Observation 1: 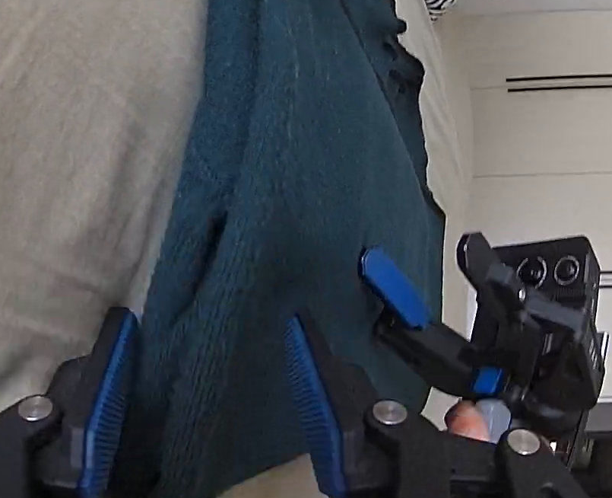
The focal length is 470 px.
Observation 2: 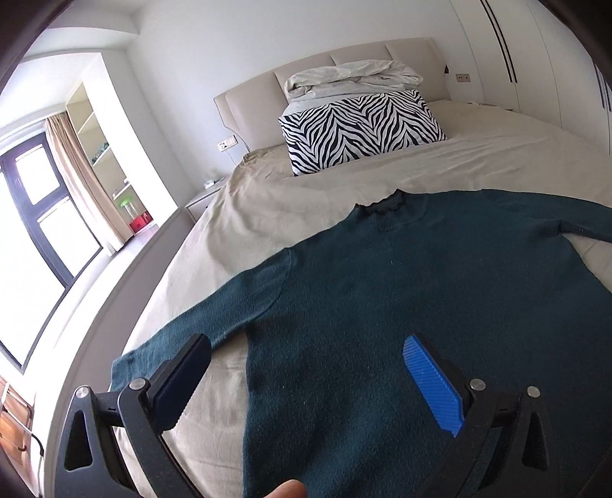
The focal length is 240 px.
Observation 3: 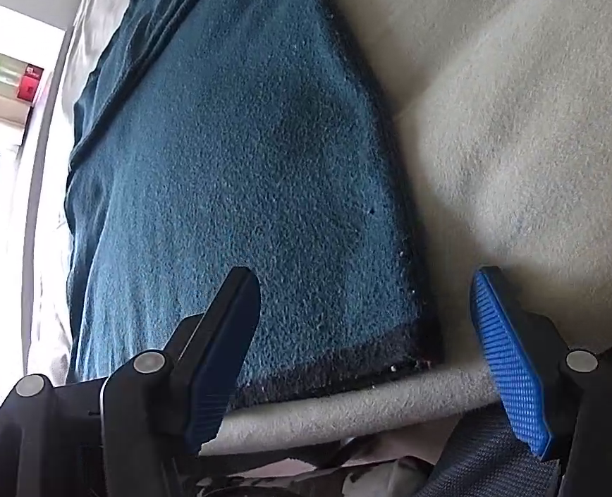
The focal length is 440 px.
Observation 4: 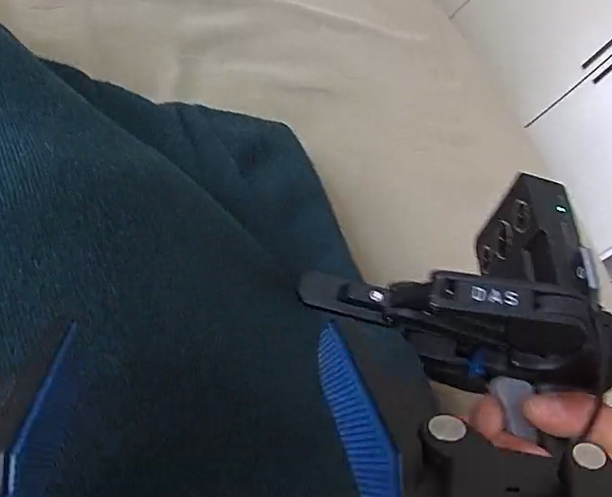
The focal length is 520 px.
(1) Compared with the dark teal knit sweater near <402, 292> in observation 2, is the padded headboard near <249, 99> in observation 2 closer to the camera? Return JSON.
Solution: {"value": false}
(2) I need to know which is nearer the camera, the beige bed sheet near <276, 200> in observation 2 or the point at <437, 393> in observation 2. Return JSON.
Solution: {"value": "point at <437, 393> in observation 2"}
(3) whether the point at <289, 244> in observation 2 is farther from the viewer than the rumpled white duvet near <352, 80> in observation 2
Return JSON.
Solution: {"value": false}
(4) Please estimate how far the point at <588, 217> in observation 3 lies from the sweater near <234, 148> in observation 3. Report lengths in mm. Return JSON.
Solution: {"value_mm": 180}
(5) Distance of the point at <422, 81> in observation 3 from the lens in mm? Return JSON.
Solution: {"value_mm": 152}
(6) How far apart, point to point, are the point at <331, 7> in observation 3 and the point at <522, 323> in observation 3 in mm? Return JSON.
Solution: {"value_mm": 175}
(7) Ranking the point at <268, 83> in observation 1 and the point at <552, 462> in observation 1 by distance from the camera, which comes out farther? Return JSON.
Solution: {"value": "point at <268, 83> in observation 1"}
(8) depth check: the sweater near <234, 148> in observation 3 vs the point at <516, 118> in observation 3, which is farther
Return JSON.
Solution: {"value": "sweater near <234, 148> in observation 3"}
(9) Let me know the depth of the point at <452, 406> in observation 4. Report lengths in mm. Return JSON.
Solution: {"value_mm": 330}
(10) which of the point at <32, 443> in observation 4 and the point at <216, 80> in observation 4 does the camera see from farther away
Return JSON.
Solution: {"value": "point at <216, 80> in observation 4"}
